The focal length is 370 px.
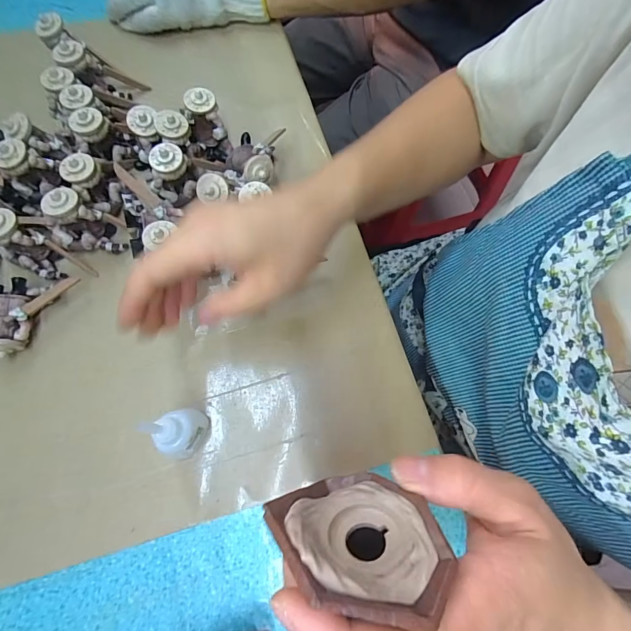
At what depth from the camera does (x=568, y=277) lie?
0.686ft

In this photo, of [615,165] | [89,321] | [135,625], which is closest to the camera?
[615,165]

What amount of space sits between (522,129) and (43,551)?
453 millimetres

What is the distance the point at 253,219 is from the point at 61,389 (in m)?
0.220

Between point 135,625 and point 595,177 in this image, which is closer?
point 595,177

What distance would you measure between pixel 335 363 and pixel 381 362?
0.040 meters

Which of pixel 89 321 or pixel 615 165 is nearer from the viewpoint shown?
pixel 615 165

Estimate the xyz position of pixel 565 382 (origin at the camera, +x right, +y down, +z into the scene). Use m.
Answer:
(0.126, 0.034, 0.187)

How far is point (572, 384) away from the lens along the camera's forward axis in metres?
0.182

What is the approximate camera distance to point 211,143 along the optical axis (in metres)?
0.362

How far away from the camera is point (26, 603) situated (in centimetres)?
25.0

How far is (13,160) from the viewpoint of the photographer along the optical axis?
304mm

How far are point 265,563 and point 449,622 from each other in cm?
18.3

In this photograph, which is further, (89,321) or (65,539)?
(89,321)

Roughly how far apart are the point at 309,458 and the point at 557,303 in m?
0.197

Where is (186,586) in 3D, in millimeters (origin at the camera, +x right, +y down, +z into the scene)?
(-89, 186, 256)

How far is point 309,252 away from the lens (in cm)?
22.3

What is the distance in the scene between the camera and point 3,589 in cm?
25.2

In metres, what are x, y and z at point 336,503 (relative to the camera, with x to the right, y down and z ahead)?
(0.009, 0.078, 0.154)

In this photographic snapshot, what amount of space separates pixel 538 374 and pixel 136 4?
1.745 feet

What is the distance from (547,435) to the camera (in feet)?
0.657

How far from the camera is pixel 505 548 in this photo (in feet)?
0.461

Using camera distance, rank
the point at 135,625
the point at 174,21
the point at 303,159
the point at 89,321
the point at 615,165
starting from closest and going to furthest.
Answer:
the point at 615,165
the point at 135,625
the point at 89,321
the point at 303,159
the point at 174,21
